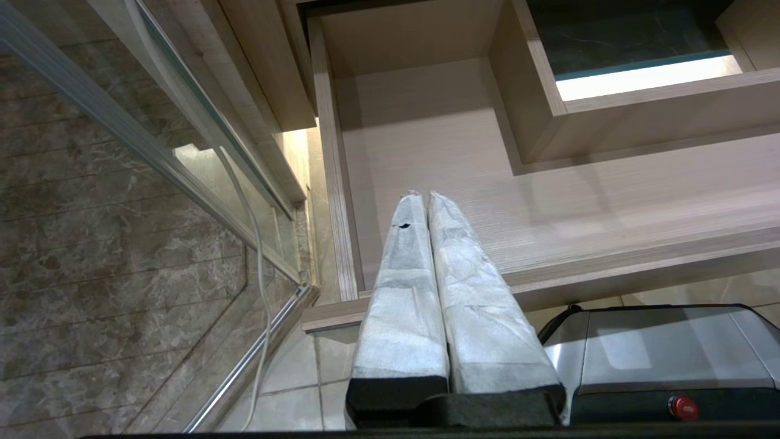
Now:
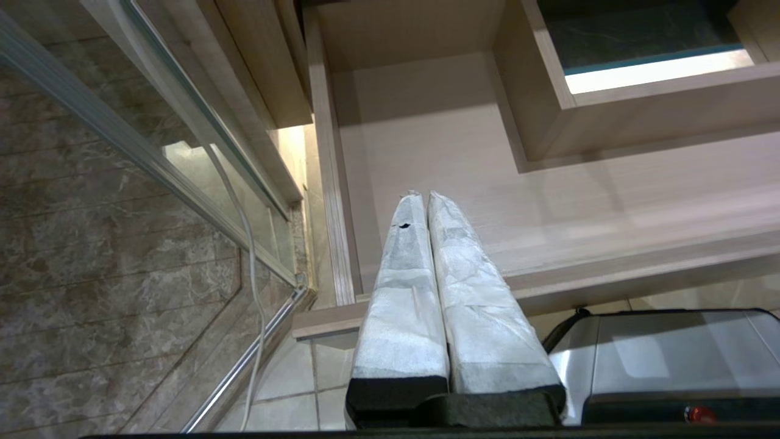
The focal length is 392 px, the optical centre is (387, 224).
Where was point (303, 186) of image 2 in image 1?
[306, 187]
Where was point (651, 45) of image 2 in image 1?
[642, 51]
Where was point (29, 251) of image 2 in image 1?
[41, 249]
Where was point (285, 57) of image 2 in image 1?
[290, 64]
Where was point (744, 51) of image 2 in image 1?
[732, 57]
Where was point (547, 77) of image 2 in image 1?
[539, 84]
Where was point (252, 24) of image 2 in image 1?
[260, 35]
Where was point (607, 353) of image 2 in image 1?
[596, 347]
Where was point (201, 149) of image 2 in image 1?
[210, 151]
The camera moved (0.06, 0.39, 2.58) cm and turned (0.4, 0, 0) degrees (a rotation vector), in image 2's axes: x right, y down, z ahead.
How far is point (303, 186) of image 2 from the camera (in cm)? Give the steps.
Match in image 1: (306, 187)
Lens distortion: small
With the camera's turn undone = (306, 187) rotated by (-0.4, 0, 0) degrees = (306, 190)
Parallax in y = 190 - 186 = 4 px, too small to triangulate
Depth by eye: about 78.3 cm
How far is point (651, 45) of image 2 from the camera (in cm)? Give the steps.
Match in image 1: (642, 51)
Lens distortion: small
With the camera's turn undone = (642, 51) rotated by (-0.4, 0, 0) degrees = (641, 54)
Parallax in x = 641 - 651 = -10 px
Pixels from centre = 641 - 387 = 254 px
Depth = (focal length * move right - pixels from centre * move ahead) / parallax = (392 * 0.06 - 254 * 2.58) / (-10) = (23.52 - 655.32) / (-10) = -631.8 / (-10) = 63.2 cm
